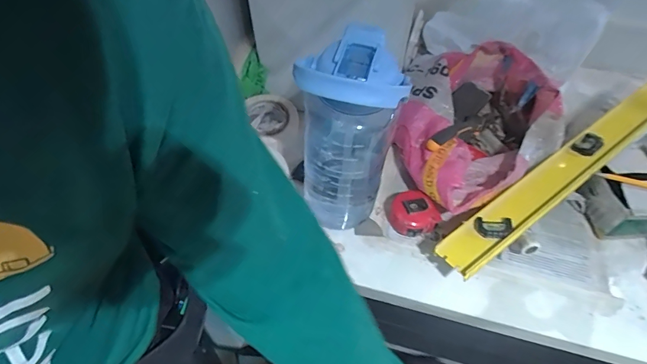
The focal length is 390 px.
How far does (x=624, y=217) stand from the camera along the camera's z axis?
1.708 feet

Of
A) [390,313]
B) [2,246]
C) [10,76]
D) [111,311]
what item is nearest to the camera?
[10,76]

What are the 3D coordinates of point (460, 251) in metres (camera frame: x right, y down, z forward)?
(0.172, 0.087, 0.491)

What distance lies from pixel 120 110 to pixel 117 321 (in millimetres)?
314

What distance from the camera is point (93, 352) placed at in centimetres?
38.4

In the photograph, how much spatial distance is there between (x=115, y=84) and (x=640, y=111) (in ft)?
2.29

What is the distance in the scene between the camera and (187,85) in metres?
0.20

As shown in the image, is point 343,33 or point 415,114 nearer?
point 343,33

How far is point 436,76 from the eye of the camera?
2.102 ft

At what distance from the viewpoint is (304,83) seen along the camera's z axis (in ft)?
1.11

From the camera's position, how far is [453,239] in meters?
0.50

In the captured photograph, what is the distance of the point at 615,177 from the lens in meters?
0.53

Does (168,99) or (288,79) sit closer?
(168,99)

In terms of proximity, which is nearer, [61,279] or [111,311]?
[61,279]

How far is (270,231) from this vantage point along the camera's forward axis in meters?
0.31

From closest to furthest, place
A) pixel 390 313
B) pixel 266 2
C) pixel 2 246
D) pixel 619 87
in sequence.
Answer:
1. pixel 2 246
2. pixel 266 2
3. pixel 390 313
4. pixel 619 87

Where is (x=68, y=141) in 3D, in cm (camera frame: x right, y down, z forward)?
(-11.3, -1.8, 17.2)

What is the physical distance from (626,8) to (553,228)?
0.37 meters

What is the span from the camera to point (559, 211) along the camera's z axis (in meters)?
0.61

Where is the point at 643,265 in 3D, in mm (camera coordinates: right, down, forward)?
(452, 118, 552)

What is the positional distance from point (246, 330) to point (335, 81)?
0.24 m

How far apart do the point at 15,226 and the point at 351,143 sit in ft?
1.27

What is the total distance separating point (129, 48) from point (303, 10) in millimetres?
377
